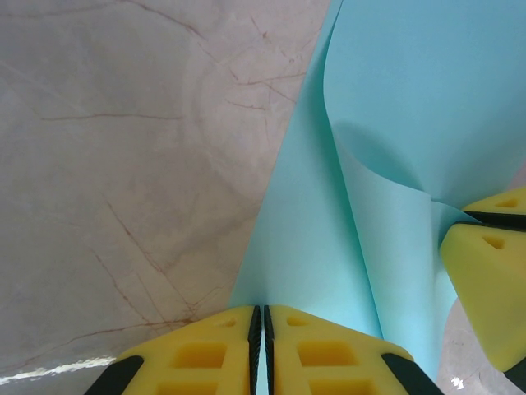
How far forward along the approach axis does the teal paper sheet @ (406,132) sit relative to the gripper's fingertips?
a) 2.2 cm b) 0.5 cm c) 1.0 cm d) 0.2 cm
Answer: a
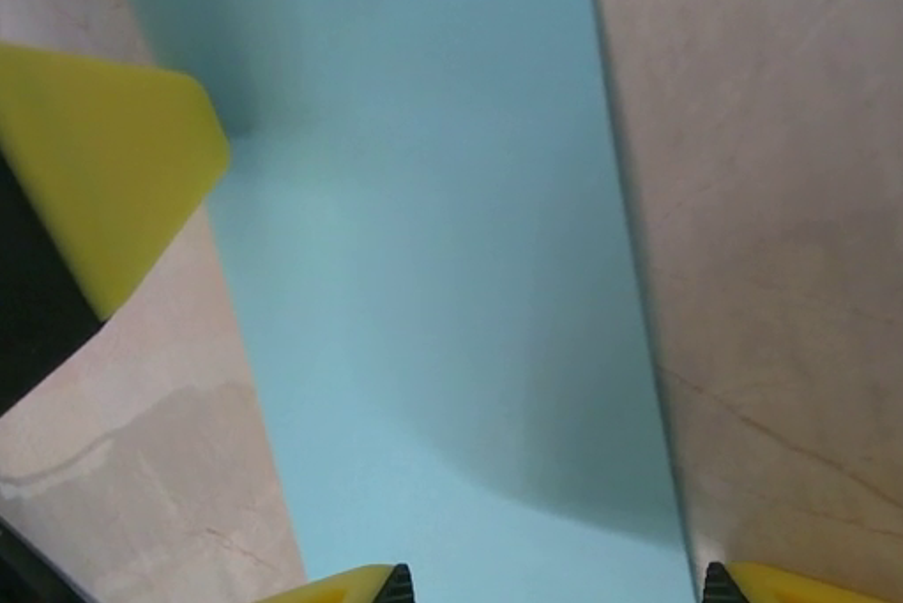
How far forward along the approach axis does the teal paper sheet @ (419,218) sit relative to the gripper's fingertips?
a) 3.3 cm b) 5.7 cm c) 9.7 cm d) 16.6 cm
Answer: a
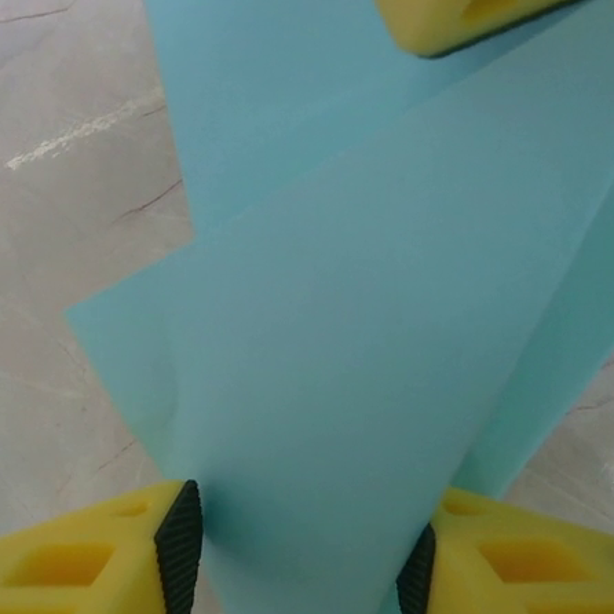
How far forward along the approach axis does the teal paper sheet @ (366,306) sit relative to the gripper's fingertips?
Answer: 0.7 cm
